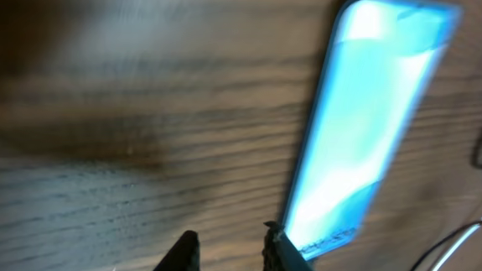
What's the along-axis gap between the gripper tips and the phone?
To be level with the phone, the gripper must still advance 5.2 centimetres.
Camera view: the phone left or right of the gripper?
For alignment with the phone, the direction of travel is right.
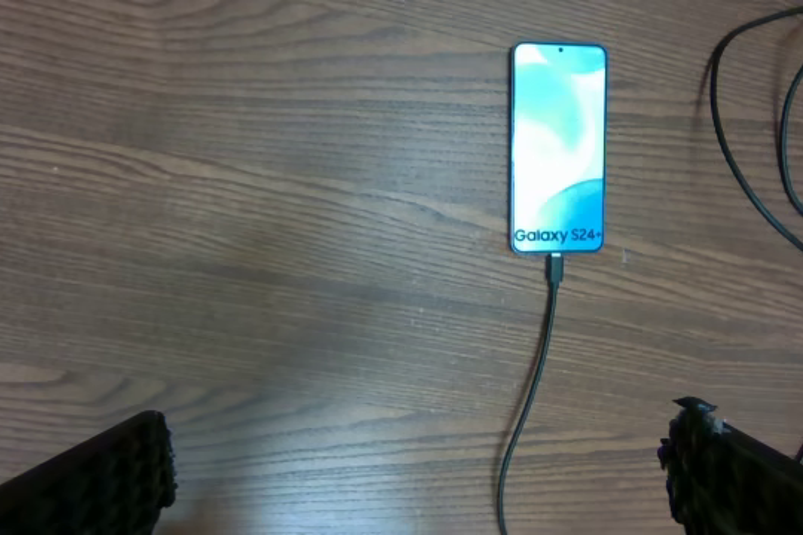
What's the along-axis gap between the gripper tips and the phone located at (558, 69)?
To be level with the phone, the gripper must still advance 31.9 centimetres.
Camera view: the phone left or right of the gripper?
For alignment with the phone, the direction of travel is right.
